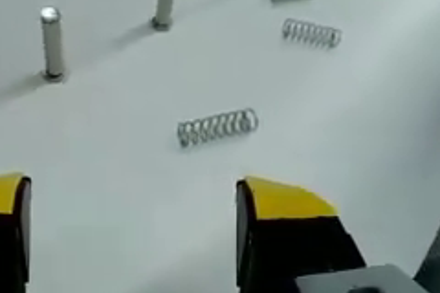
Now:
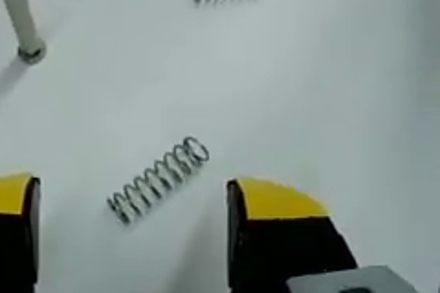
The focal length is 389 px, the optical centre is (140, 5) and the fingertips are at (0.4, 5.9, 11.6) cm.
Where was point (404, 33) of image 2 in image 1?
[429, 120]
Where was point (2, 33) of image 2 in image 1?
[142, 6]
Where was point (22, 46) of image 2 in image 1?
[157, 17]
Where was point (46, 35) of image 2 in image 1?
[174, 18]
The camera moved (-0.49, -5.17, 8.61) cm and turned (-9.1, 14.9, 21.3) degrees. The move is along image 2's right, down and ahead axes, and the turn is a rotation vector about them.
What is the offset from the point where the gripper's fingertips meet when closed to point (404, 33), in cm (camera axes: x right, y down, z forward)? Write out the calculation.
In image 1: (429, 120)
Lens distortion: too large to triangulate
Depth by eye ≈ 23.4 cm
Right of the camera ≈ 19.1 cm
Down from the camera ≈ 2.1 cm
Offset = (right, down, depth) - fingertips = (19.1, 2.1, 23.4) - (0.4, 5.9, 11.6) = (18.7, -3.8, 11.8) cm
Would closing now pinch that exact spot? no
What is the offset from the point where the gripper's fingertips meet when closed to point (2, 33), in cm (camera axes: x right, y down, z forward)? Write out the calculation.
In image 1: (142, 6)
Lens distortion: small
Without the rotation = (142, 6) rotated by (9.1, -14.9, -21.3) degrees = (29, -38)
Parallax in y = -38 - 33 = -71 px
Pixels from centre = -38 - 5 = -43 px
Depth = (focal length × move down - pixels from centre × move ahead) / parallax = (389 × (-5.17) - (-43) × 8.61) / (-71) = (-2011.13 - (-370.23)) / (-71) = -1640.9 / (-71) = 23.1 cm
Right of the camera ≈ -8.6 cm
Down from the camera ≈ 1.8 cm
Offset = (right, down, depth) - fingertips = (-8.6, 1.8, 23.1) - (0.4, 5.9, 11.6) = (-9.0, -4.1, 11.5) cm
Would closing now pinch that exact spot? no
